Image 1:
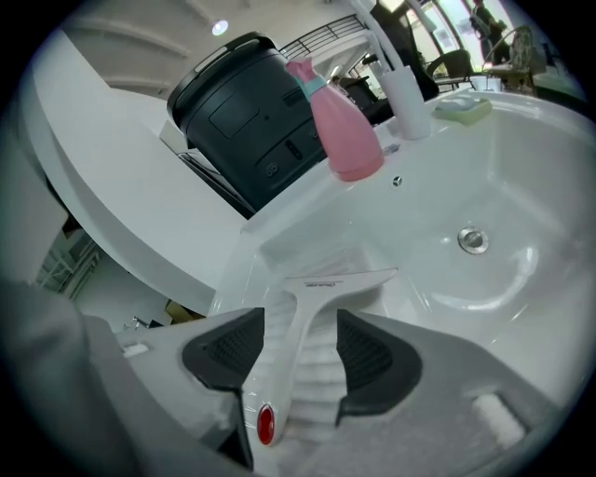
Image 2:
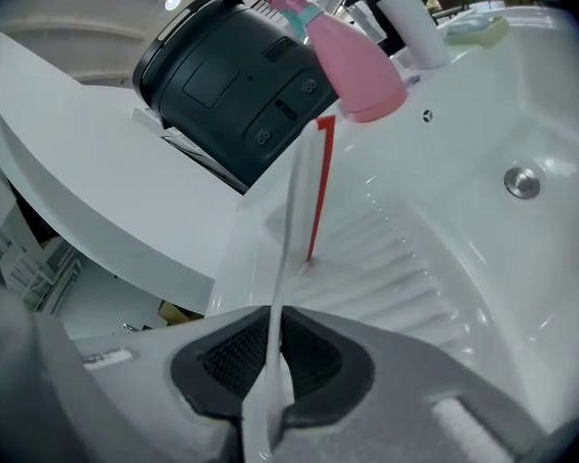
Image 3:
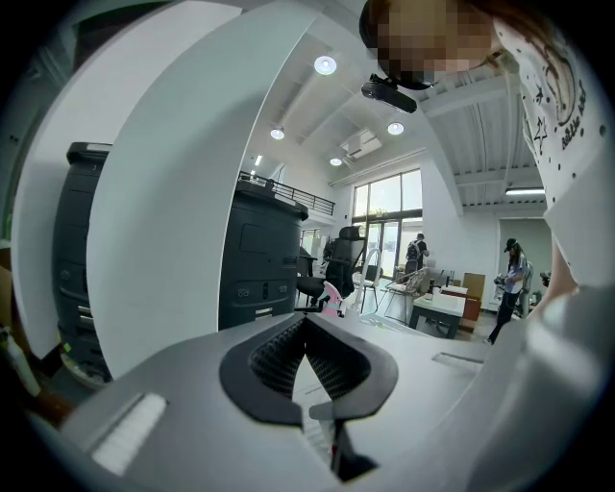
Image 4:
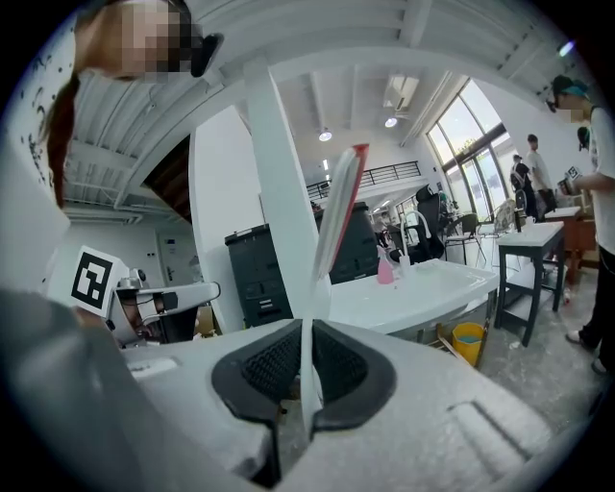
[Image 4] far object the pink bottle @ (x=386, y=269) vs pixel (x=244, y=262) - Pixel (x=244, y=262).
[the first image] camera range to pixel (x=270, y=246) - 24.2 cm.
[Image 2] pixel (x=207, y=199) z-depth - 28.6 cm.
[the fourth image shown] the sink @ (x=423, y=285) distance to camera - 54.3 cm.
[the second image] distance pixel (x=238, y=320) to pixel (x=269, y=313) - 2.2 cm.
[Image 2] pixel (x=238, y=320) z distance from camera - 8.3 cm.
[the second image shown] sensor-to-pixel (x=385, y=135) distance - 14.1 cm.
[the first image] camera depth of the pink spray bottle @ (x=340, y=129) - 16.3 cm.
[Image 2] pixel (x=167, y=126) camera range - 44.0 cm.
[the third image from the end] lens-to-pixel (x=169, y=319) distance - 101.7 cm.
